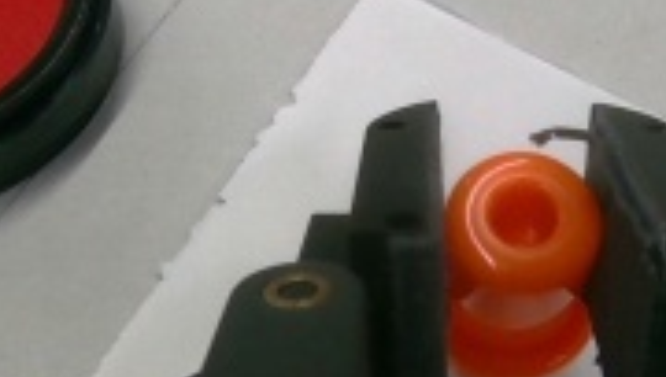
Query: Could you estimate how far the orange stamp @ (519,267) is from the camera?
Result: 9.5 cm
Query: What's the camera's distance to point (57,38)?
Result: 13.7 cm
Query: Camera-to-point (508,327) range?
Result: 10.0 cm
Query: I'd like the distance from the camera to point (86,105).
Result: 14.2 cm
Query: Point (197,242) is how far from the camera?
Result: 13.3 cm
Query: Check whether the distance from the camera to point (297,242) is below 29 cm. Yes or no?
Result: yes
Query: Looking at this photo, what's the depth of point (438,194)?
Result: 8.6 cm
Query: depth of point (112,171)
Result: 14.0 cm
